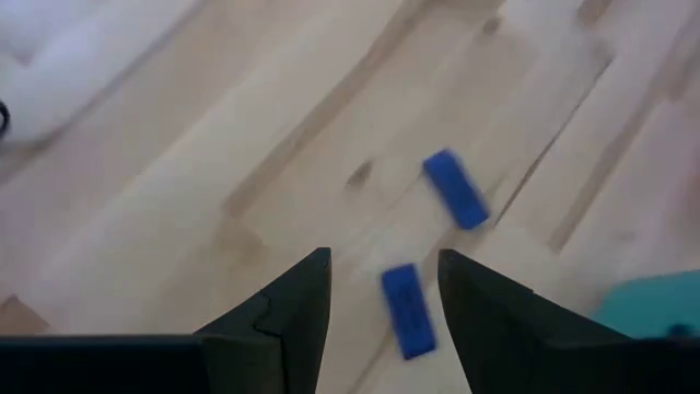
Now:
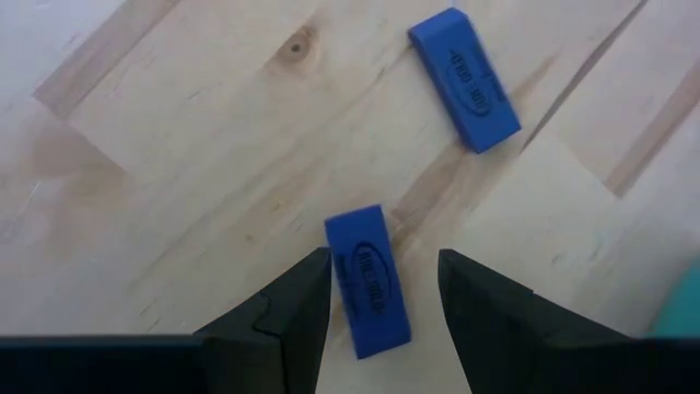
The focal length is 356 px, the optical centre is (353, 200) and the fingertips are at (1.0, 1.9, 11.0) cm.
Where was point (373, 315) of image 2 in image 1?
[413, 331]
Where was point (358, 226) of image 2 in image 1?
[400, 276]
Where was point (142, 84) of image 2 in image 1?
[279, 198]
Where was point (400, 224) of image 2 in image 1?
[425, 275]
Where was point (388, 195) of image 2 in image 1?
[417, 257]
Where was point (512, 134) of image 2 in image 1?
[486, 218]
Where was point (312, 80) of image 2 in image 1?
[370, 192]
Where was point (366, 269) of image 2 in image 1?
[407, 303]
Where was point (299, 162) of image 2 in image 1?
[363, 241]
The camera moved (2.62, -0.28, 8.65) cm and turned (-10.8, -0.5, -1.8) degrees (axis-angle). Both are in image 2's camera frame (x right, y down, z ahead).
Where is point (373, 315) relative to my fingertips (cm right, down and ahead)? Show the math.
In image 1: (413, 331)
Lens distortion: small
Without the rotation = (413, 331) rotated by (10.8, 0.5, 1.8) degrees = (410, 261)
Shift in y = 261 - 315 = -54 px
Pixels from centre = 261 - 200 = 61 px
Depth = (focal length * move down - pixels from centre * move ahead) / shift = (356 * (-0.28) - 61 * 8.65) / (-54) = (-99.68 - 527.65) / (-54) = -627.33 / (-54) = 11.6 cm
Right of the camera = (x - centre x) * depth / focal length = (373 - 353) * 11.6 / 356 = 0.7 cm
Down from the camera = (y - centre y) * depth / focal length = (315 - 200) * 11.6 / 356 = 3.7 cm
Offset = (right, down, depth) - fingertips = (0.7, 3.7, 11.6) - (1.0, 1.9, 11.0) = (-0.3, 1.8, 0.6) cm
Between the fingers? no
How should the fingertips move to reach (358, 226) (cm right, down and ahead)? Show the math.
In image 1: (400, 276)
Lens distortion: small
Without the rotation = (400, 276) rotated by (10.8, 0.5, 1.8) degrees = (401, 209)
Shift in x = 401 - 358 = 43 px
Pixels from centre = 401 - 353 = 48 px
Depth = (focal length * move right - pixels from centre * move ahead) / shift = (356 * 2.62 - 48 * 8.65) / 43 = (932.72 - 415.2) / 43 = 517.52 / 43 = 12.0 cm
Right of the camera = (x - centre x) * depth / focal length = (358 - 353) * 12.0 / 356 = 0.2 cm
Down from the camera = (y - centre y) * depth / focal length = (226 - 200) * 12.0 / 356 = 0.9 cm
Offset = (right, down, depth) - fingertips = (0.2, 0.9, 12.0) - (1.0, 1.9, 11.0) = (-0.8, -1.0, 1.0) cm
Between the fingers? maybe
